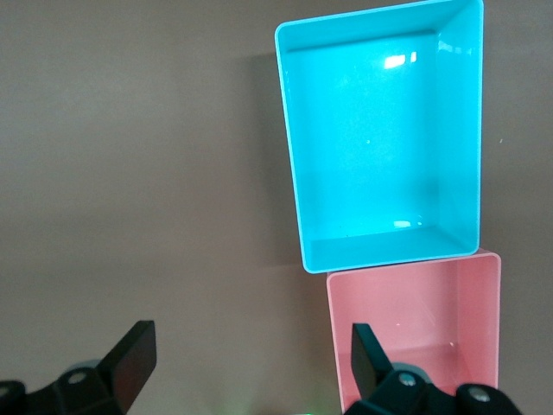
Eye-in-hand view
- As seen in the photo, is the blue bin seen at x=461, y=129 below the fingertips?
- No.
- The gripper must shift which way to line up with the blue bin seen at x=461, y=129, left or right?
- Confirmed: right.
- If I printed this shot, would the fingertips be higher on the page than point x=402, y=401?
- Yes.
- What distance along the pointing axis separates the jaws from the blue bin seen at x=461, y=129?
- About 0.299 m along the axis.
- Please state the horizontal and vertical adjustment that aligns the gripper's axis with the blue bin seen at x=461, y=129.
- You'd move 0.261 m to the right and 0.133 m up.
